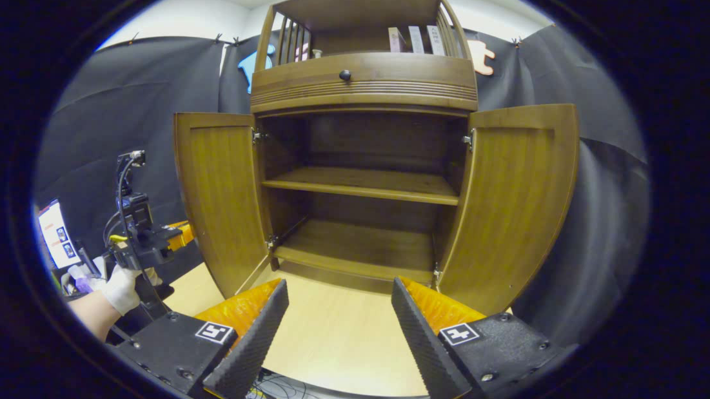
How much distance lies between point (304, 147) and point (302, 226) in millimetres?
382

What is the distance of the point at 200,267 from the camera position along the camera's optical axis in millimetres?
630

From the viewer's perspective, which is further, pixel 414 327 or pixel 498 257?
pixel 498 257

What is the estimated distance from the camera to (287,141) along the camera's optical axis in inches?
26.14

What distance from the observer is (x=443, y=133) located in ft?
2.347

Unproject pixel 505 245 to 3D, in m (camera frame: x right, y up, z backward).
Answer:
(0.221, -0.074, -0.235)

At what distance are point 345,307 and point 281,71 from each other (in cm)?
78.0

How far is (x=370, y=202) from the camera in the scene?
2.865 feet

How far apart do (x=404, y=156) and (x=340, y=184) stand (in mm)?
376

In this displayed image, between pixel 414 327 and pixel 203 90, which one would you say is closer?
pixel 414 327

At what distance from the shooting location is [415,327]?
8.9cm

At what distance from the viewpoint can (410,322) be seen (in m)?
0.097

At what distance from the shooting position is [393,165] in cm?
81.5

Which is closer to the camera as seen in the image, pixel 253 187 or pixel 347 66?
pixel 347 66

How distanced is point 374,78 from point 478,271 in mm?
493

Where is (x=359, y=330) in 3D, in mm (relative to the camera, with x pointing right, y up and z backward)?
(19, -400, -451)

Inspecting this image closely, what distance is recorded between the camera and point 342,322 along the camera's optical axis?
0.479m
